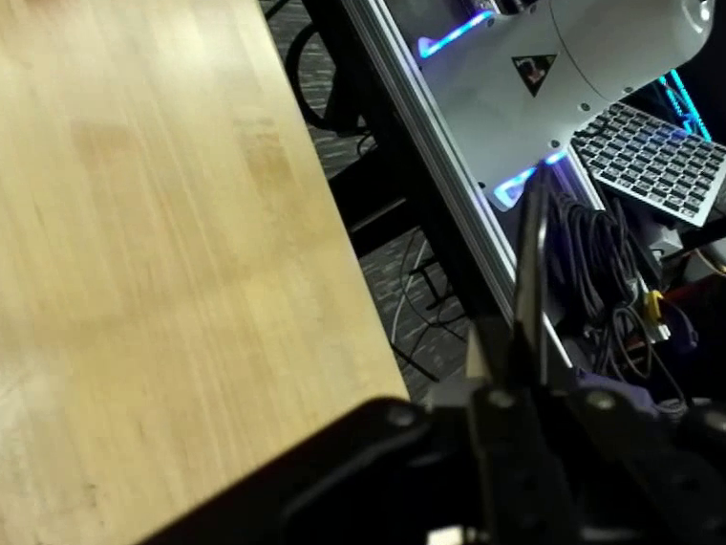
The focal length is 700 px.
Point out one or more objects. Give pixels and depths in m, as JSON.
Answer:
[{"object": "thin dark handle", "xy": [532, 281], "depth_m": 0.153}]

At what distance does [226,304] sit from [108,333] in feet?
0.165

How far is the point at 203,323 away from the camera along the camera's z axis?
258mm

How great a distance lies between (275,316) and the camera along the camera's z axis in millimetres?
284

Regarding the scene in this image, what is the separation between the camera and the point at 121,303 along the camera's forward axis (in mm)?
238

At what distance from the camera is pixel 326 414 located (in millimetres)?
282

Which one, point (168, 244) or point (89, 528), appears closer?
point (89, 528)

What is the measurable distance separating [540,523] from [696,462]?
0.101 feet

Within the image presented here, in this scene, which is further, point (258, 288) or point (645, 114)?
point (645, 114)

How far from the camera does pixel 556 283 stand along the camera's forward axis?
0.714 m

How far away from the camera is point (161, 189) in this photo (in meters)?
0.269

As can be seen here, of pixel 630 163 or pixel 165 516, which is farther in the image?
pixel 630 163

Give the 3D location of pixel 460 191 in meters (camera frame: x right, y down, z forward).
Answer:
(0.085, -0.070, 0.609)

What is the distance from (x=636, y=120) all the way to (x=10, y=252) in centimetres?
97.4

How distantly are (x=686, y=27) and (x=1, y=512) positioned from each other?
1.797ft

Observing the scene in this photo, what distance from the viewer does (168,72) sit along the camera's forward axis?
29.7 centimetres

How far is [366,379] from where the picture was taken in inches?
12.09

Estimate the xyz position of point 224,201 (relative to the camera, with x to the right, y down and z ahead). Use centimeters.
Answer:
(-5.6, -2.9, 29.1)
